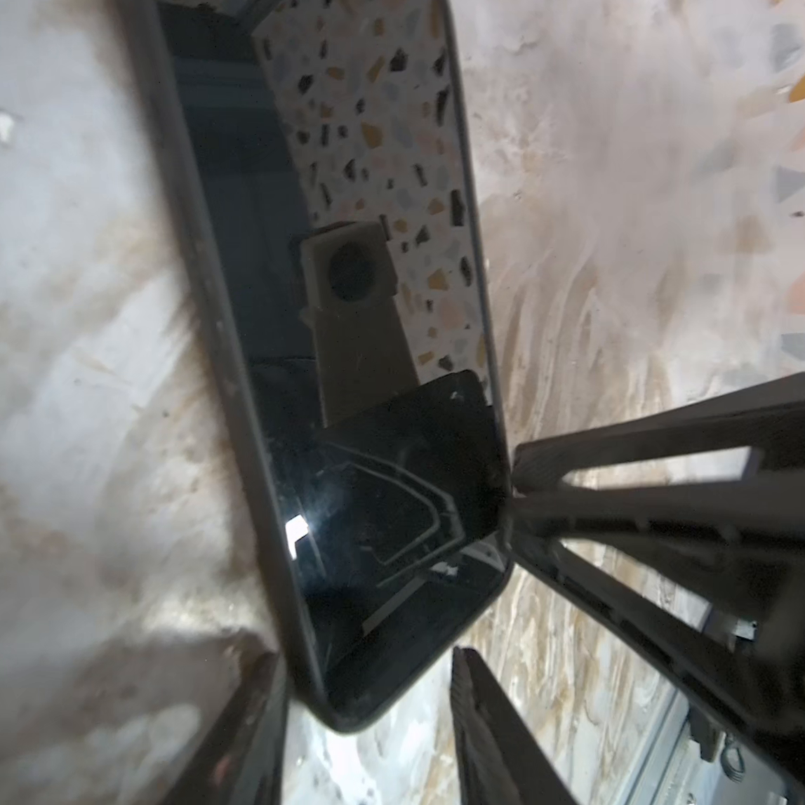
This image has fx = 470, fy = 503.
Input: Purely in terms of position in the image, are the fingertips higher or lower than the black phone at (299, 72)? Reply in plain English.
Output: In the image, the fingertips appear lower than the black phone at (299, 72).
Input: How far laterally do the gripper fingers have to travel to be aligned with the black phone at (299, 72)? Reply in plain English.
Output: That's 0.5 inches left.
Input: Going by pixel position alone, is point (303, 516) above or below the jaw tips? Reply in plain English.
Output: Point (303, 516) appears above the jaw tips in the image.
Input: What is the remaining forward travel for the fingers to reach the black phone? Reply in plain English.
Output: I'd say 2.0 inches.
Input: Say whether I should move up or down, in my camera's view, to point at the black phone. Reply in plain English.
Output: I'd say up.
